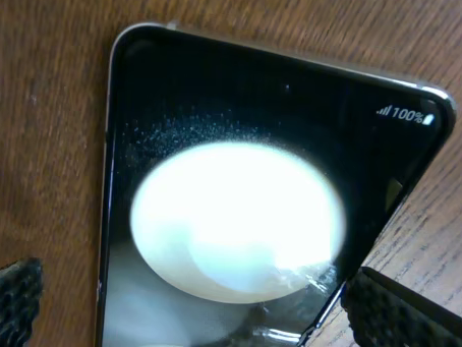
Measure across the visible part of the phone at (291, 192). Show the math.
True span ≈ 7.5 cm
Endpoints: (104, 184), (404, 198)
Span in the image = √((404 - 104)² + (198 - 184)²) = 300 px
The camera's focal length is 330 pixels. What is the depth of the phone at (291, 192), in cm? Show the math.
Distance = focal length · true span / span in the image = 330 · 7.5 / 300 = 8.2 cm
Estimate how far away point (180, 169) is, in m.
0.081
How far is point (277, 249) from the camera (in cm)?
9.1
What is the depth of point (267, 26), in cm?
7.0
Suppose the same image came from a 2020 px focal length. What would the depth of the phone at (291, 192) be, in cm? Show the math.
Distance = focal length · true span / span in the image = 2020 · 7.5 / 300 = 50.5 cm
